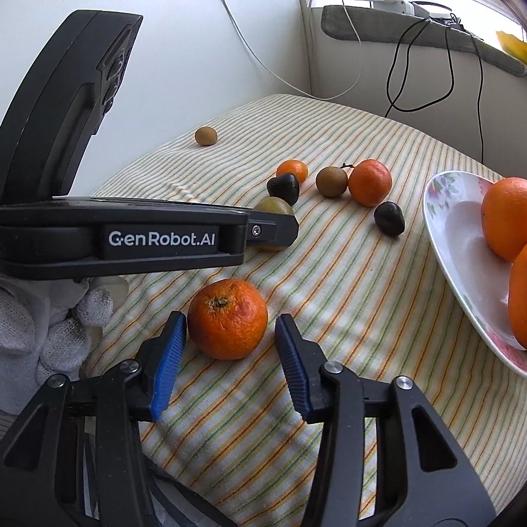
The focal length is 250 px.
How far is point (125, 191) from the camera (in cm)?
24.9
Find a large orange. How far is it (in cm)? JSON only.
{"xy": [226, 313], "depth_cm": 10.5}
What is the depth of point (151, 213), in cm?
6.4
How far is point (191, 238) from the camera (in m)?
0.073
